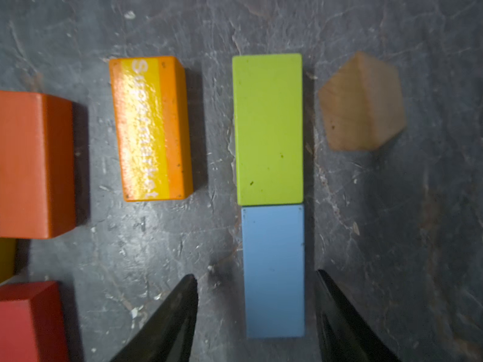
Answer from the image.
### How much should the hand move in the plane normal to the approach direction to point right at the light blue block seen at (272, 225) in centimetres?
Right by 0.8 centimeters, up by 2.9 centimeters.

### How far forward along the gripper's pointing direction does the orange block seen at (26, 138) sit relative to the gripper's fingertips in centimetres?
2.1 centimeters.

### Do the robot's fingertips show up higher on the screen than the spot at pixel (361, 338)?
Yes.

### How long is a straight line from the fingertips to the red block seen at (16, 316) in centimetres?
11.1 centimeters.

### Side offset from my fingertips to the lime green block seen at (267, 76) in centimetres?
Right by 0.5 centimeters.

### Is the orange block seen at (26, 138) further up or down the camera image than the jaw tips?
Up.

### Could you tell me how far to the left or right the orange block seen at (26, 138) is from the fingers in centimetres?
Left by 9.8 centimeters.

